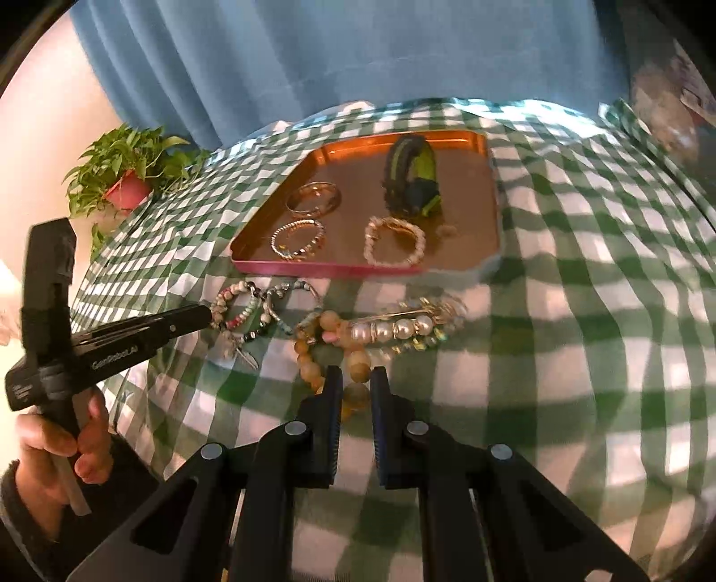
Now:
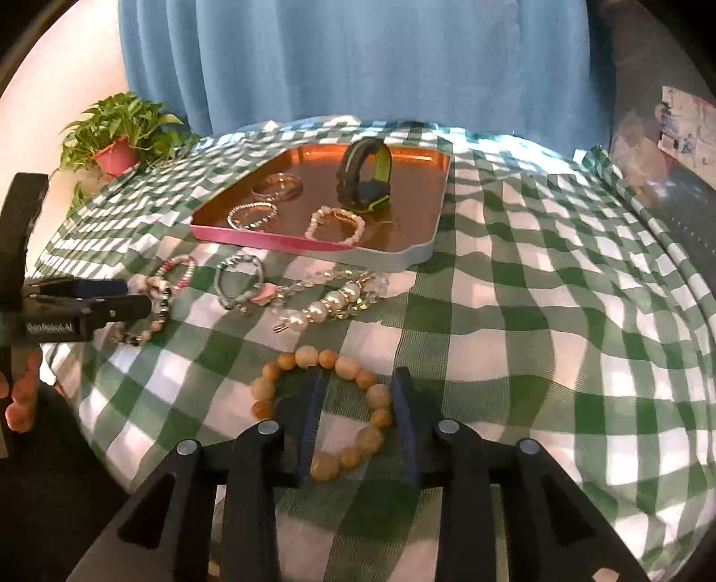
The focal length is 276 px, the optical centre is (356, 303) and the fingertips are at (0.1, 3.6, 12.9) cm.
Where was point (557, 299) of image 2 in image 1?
[623, 298]
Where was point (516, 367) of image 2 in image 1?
[597, 382]
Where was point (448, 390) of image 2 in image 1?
[541, 414]
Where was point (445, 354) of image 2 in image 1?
[533, 378]
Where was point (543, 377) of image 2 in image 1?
[619, 387]
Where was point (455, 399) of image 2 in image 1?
[547, 422]
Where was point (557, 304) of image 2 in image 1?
[624, 305]
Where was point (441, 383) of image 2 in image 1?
[534, 408]
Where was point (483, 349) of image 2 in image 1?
[567, 367]
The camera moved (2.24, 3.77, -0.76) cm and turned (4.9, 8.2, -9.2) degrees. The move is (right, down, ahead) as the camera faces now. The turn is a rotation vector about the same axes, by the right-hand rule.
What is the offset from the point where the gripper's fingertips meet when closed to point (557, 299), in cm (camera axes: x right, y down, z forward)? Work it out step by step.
Same point in image 1: (623, 298)
Lens distortion: too large to triangulate
Depth by eye ≈ 15.3 cm
Right of the camera ≈ 13.9 cm
Down from the camera ≈ -0.3 cm
Offset = (right, down, depth) - fingertips = (13.9, -0.3, 15.3) - (0.1, 3.6, 12.9) = (13.8, -3.9, 2.4) cm
Between the fingers? no
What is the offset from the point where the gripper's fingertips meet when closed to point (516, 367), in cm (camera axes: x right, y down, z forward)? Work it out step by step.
Same point in image 1: (597, 382)
Lens distortion: too large to triangulate
Depth by eye ≈ 11.8 cm
Right of the camera ≈ 7.9 cm
Down from the camera ≈ 3.2 cm
Offset = (right, down, depth) - fingertips = (7.9, 3.2, 11.8) - (0.1, 3.6, 12.9) = (7.8, -0.4, -1.1) cm
Between the fingers? no
